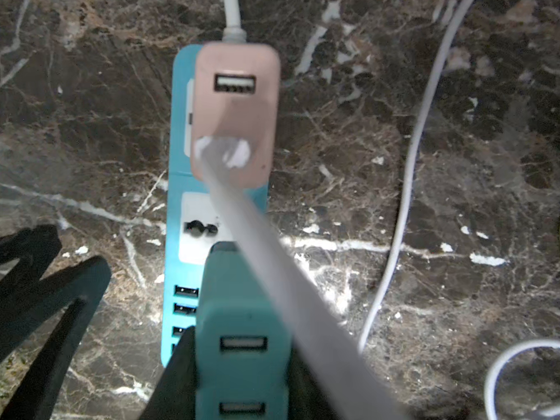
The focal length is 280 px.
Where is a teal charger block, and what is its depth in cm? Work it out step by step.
Position in the image: (241, 333)
Endpoints: (195, 331), (287, 331)
Size in the image = 287 − 195 = 92 px
Actual size ≈ 2.4 cm
Depth = focal length × actual size / size in the image = 280 × 2.4 / 92 = 7.3 cm
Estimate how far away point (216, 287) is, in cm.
7.7
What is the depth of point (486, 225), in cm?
15.3
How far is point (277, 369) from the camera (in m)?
0.072
